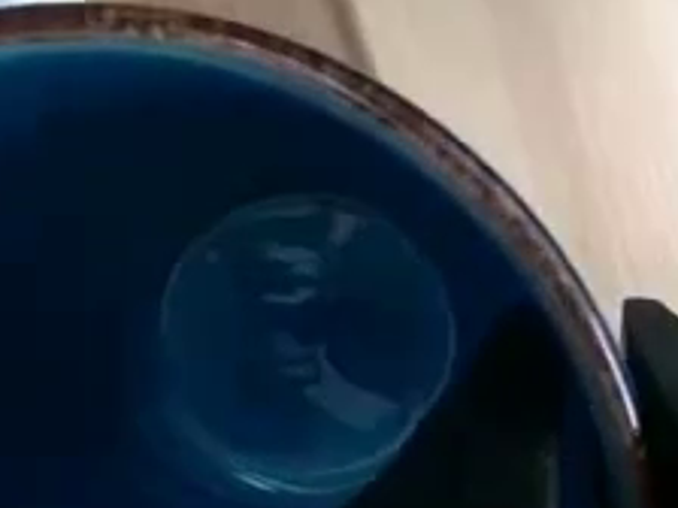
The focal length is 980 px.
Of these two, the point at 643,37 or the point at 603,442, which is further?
the point at 643,37

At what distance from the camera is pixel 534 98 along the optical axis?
334 millimetres

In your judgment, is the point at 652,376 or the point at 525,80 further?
the point at 525,80

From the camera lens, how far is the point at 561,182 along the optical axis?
34.1cm

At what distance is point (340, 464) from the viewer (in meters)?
0.157

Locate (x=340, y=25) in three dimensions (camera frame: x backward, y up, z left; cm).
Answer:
(-35.5, 8.3, -0.1)

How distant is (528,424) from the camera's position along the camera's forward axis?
7.7cm

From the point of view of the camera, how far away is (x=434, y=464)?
70 mm

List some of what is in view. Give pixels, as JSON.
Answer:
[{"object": "blue mug", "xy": [80, 364]}]

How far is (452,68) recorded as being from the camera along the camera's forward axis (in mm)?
323

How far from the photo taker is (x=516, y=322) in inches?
3.94

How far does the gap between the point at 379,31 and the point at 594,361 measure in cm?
25.0

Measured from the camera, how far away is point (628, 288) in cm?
35.5

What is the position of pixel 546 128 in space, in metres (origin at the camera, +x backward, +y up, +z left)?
(-0.336, 0.044, -0.073)

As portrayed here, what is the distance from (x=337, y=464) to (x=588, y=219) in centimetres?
21.4
